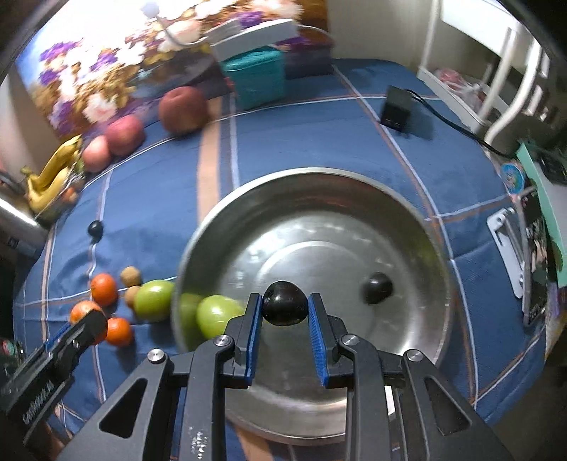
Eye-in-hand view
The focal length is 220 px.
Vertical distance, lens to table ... 18.6 cm
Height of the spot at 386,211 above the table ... 1.8 cm
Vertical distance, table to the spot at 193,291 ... 1.6 cm
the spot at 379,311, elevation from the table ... 0.0 cm
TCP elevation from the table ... 5.3 cm
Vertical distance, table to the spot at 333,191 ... 1.6 cm
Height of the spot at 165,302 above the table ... 2.0 cm
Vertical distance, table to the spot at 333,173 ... 2.9 cm
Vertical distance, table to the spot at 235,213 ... 1.9 cm
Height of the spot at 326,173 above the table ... 2.9 cm
